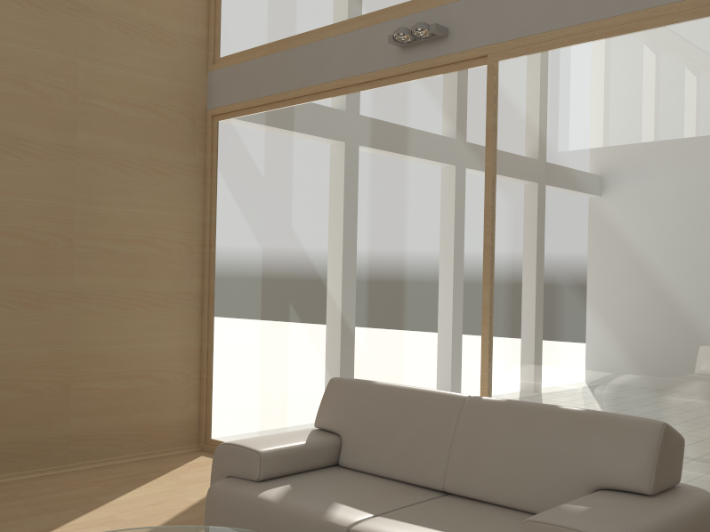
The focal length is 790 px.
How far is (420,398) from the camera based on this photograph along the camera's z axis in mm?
3704

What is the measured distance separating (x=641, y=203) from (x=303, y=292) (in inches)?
96.1

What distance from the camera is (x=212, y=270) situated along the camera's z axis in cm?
621

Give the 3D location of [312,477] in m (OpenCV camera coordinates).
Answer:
(-0.20, 0.99, 3.67)

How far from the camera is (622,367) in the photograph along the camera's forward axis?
389 centimetres

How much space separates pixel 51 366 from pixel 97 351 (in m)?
0.35

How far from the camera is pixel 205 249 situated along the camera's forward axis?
20.5ft

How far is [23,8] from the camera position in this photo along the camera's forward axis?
17.0ft

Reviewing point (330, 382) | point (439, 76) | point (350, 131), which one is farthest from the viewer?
point (350, 131)

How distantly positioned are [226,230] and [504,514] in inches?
141

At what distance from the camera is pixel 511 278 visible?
433 centimetres

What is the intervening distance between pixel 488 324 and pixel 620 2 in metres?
1.79

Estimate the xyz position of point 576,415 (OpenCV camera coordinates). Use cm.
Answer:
(89, 60, 318)

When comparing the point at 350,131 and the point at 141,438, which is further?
the point at 141,438

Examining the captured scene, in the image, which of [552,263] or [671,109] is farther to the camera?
[552,263]

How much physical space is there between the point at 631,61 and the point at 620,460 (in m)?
2.01

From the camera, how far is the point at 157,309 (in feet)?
19.5

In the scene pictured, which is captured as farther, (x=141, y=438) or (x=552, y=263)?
(x=141, y=438)

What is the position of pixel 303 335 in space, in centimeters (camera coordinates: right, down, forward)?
(-36, 49, 547)

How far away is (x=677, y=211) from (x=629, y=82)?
69cm

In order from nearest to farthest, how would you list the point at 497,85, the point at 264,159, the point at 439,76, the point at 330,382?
the point at 330,382 → the point at 497,85 → the point at 439,76 → the point at 264,159

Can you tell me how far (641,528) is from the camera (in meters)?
2.58

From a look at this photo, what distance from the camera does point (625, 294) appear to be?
3890mm
